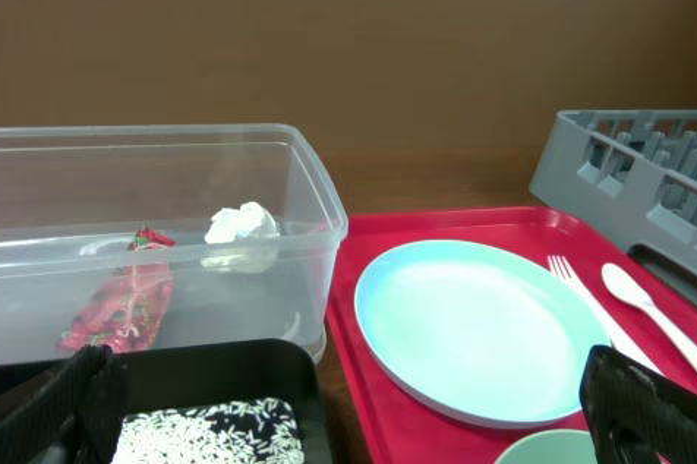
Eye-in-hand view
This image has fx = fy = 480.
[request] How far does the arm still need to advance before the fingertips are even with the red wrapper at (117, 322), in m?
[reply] 0.129 m
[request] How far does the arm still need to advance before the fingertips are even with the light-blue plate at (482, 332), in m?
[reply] 0.204 m
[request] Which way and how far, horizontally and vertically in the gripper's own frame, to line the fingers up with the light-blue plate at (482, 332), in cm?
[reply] right: 9.5 cm, down: 17.1 cm
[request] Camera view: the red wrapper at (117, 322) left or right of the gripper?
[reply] left
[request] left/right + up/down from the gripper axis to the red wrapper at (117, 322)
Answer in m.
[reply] left: 0.128 m, down: 0.098 m
